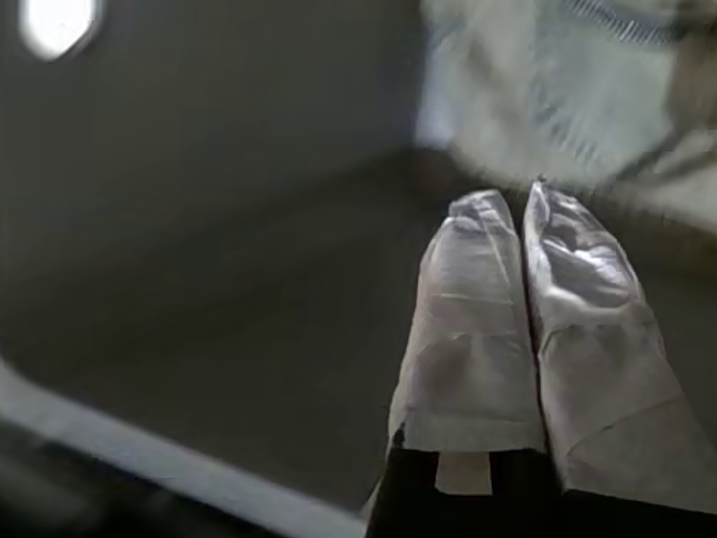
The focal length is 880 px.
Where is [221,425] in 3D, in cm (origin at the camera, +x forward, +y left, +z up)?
(23.1, 3.4, -4.0)

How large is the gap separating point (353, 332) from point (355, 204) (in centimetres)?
12.8

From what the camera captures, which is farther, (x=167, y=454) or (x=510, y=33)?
(x=510, y=33)

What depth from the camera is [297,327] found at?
0.283 metres

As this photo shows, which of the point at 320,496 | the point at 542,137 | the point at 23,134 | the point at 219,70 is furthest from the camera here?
the point at 542,137

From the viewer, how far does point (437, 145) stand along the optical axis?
1.512ft

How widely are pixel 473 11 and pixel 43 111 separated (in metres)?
0.214

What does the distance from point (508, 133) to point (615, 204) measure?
0.062m

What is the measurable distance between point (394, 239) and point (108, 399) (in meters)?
0.153

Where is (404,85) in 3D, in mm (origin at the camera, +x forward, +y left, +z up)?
(446, -24, 93)

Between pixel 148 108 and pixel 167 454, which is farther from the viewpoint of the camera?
pixel 148 108

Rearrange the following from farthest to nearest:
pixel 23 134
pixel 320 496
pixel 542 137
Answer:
pixel 542 137, pixel 23 134, pixel 320 496

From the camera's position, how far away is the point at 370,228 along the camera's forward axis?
1.225 ft

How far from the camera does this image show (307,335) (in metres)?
0.276

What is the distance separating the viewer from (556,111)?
0.408 m

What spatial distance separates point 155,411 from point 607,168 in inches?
10.09

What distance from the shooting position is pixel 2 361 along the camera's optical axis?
9.73 inches

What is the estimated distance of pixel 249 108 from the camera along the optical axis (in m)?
0.342

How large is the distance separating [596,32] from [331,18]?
0.118 m

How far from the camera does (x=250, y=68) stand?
13.29 inches

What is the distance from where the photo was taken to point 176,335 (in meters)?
0.277

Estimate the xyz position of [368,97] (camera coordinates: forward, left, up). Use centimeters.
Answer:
(41.9, -0.5, 8.1)

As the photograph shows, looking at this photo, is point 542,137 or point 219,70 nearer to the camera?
point 219,70
